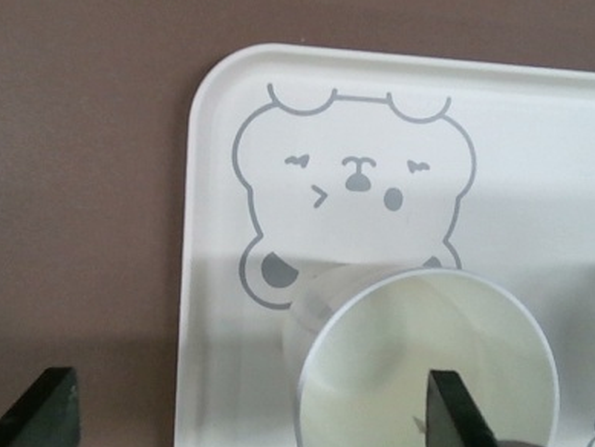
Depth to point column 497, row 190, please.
Roughly 25.6 cm from the viewpoint.
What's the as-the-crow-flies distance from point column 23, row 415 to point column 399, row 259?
It's about 16.1 cm.
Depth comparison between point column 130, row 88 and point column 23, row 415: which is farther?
Point column 130, row 88, it's more distant.
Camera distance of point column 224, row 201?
Around 23.5 cm.
